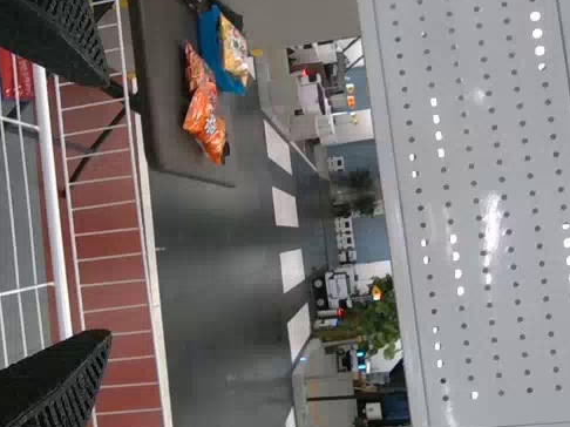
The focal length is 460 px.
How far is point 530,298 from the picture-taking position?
403mm

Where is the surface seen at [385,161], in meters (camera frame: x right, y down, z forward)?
(0.093, -0.049, 0.426)

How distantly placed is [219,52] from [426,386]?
4.631 ft

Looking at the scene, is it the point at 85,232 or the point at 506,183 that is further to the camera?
the point at 85,232

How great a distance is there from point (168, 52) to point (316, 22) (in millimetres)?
1070

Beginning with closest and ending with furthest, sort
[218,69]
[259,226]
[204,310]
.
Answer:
[218,69] → [204,310] → [259,226]

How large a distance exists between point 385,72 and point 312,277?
8.060 meters

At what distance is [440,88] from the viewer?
0.418m

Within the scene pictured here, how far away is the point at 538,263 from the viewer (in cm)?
40.3

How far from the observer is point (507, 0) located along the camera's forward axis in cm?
40.8

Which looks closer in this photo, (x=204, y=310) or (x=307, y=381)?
(x=204, y=310)

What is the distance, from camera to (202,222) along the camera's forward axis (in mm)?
3641

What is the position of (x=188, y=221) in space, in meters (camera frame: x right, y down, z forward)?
(-0.701, 0.054, 3.383)

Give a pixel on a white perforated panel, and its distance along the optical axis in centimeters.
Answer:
[492, 184], 40.9 centimeters

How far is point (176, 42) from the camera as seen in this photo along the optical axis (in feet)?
4.575

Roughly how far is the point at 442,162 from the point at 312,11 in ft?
6.107

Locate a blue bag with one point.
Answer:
[226, 78]

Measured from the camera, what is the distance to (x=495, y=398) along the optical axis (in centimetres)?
40.6

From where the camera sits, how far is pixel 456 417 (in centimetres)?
41.1
